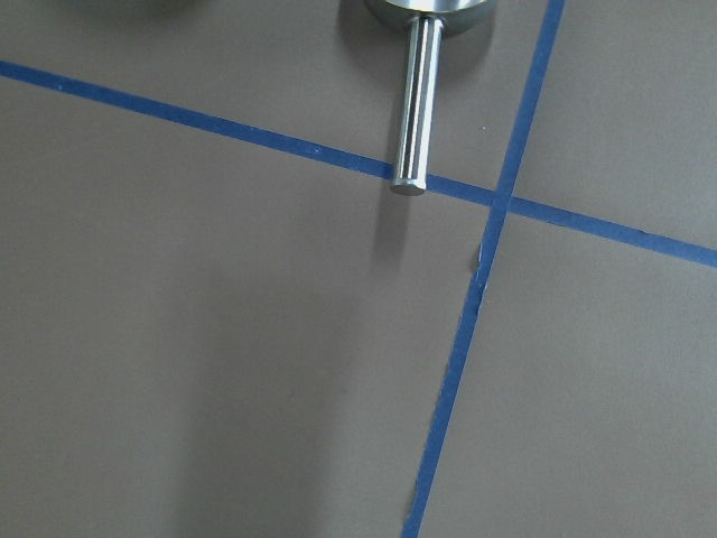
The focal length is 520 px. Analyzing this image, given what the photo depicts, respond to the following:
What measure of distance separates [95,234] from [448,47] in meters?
0.25

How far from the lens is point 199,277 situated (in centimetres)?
32.3

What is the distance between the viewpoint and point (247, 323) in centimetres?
32.1

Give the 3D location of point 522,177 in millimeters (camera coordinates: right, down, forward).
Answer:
(100, -55, 318)

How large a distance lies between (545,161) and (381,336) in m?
0.15

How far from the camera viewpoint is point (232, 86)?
325mm

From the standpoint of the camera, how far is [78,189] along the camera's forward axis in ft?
1.07

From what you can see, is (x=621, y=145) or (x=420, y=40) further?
(x=621, y=145)

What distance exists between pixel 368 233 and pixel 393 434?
124mm

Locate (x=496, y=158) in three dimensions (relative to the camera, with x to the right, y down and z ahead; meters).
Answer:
(0.084, -0.067, 0.319)

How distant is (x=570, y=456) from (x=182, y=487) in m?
0.24

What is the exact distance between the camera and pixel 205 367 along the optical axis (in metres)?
0.32

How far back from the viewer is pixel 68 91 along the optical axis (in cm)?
32.8

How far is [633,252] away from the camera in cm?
31.5

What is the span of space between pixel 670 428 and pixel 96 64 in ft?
1.38

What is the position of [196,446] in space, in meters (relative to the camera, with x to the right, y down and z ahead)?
(-0.101, 0.111, 0.320)

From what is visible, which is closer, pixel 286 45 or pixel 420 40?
pixel 420 40

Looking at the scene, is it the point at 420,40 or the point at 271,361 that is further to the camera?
the point at 271,361

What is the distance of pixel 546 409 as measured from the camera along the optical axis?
12.38 inches

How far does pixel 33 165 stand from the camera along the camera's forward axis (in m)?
0.33

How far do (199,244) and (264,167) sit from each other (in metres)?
0.06
